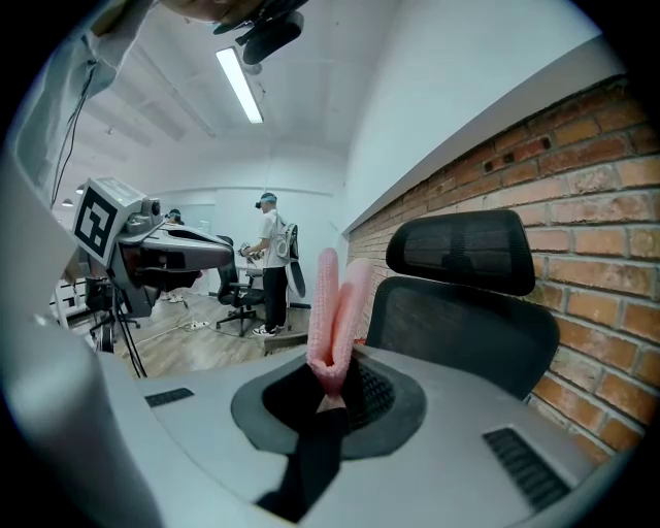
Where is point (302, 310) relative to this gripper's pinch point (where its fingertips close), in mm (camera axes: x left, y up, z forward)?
(499, -750, 2532)

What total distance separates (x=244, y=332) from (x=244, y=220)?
1909 millimetres

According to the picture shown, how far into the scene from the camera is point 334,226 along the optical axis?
8.623 feet

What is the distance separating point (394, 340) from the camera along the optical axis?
16.87 inches

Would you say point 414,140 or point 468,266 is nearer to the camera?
point 468,266

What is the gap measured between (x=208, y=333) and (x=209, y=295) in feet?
5.062

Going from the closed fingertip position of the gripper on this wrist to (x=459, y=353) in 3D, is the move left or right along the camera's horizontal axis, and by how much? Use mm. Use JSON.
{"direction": "right", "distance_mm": 300}

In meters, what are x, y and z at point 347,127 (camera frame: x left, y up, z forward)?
(-0.249, 2.239, 2.040)

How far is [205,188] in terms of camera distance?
2.388 metres

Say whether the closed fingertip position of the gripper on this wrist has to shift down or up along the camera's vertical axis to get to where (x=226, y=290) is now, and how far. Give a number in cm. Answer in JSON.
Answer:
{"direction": "down", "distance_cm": 24.5}

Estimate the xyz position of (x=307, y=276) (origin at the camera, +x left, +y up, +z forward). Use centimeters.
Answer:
(41.5, -20.7, 268.9)

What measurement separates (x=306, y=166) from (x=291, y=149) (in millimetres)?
484

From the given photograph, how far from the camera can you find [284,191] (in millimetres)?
2515

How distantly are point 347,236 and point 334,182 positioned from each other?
3.312 feet

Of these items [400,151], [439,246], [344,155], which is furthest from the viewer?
[344,155]

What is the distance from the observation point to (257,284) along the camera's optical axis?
7.205 ft

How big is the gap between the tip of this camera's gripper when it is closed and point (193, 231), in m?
0.224

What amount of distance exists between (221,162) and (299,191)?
5.803 ft

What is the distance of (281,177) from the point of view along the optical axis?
2476 mm

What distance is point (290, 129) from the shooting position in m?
2.232

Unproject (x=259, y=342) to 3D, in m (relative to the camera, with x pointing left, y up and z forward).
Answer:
(0.795, -0.857, 1.523)

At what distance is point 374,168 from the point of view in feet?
3.214

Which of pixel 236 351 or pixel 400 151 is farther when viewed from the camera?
pixel 236 351

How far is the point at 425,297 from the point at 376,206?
2.660 ft

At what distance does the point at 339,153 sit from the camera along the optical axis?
2.501 metres

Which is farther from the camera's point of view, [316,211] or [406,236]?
[316,211]

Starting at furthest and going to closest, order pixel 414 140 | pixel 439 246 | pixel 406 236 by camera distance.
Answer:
pixel 414 140, pixel 406 236, pixel 439 246
